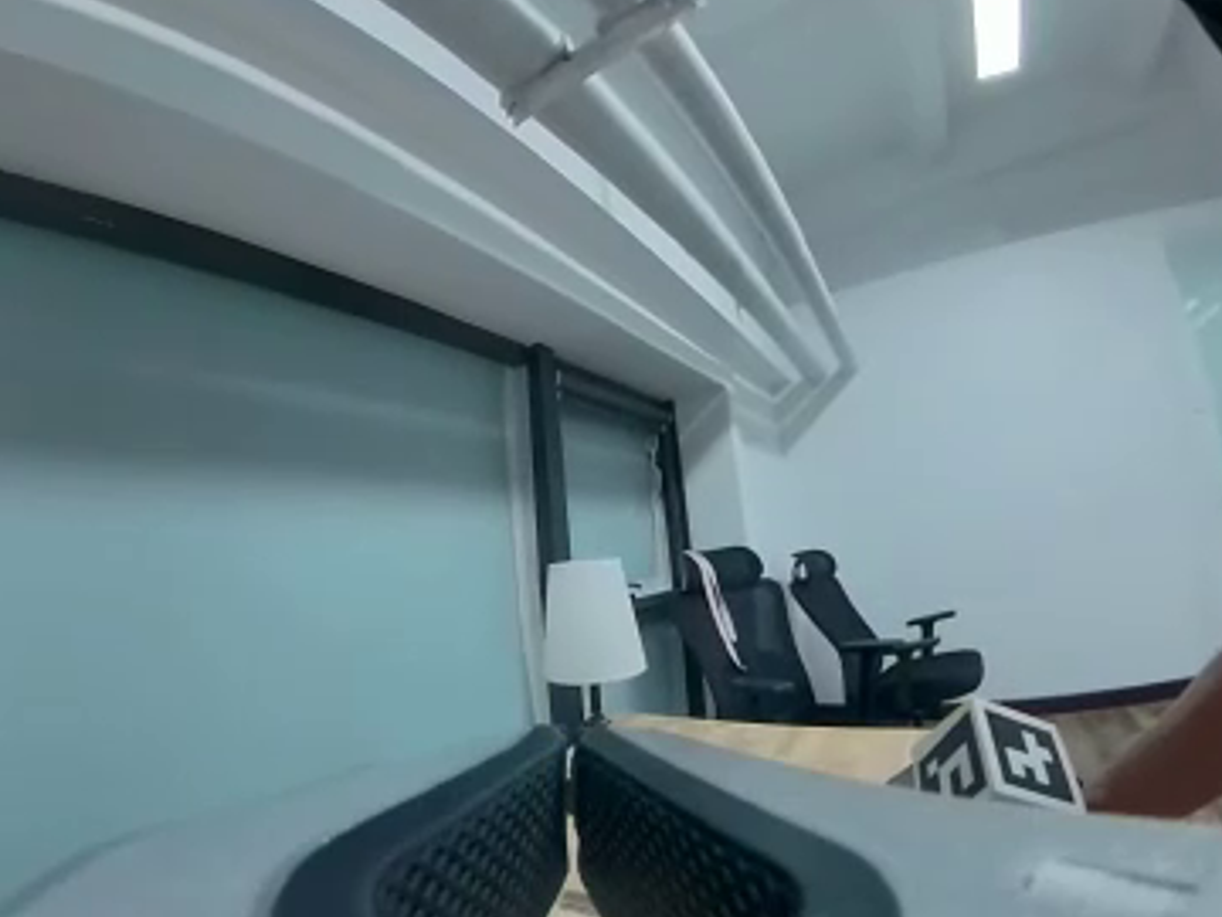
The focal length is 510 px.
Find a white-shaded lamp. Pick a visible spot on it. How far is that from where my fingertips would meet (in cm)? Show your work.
Where the fingertips would meet: pixel (602, 717), depth ≈ 11.0 cm
White-shaded lamp: pixel (592, 623), depth ≈ 72.0 cm
Ahead = object depth − fingertip depth = 72.0 − 11.0 = 61.0 cm
Right of the fingertips ≈ 2.8 cm
Down from the fingertips ≈ 15.0 cm
Distance = √(ahead² + right² + down²) = √(61.0² + 2.8² + 15.0²) = 62.9 cm
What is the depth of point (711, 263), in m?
1.497
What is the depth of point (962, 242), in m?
2.230
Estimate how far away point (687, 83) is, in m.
0.836
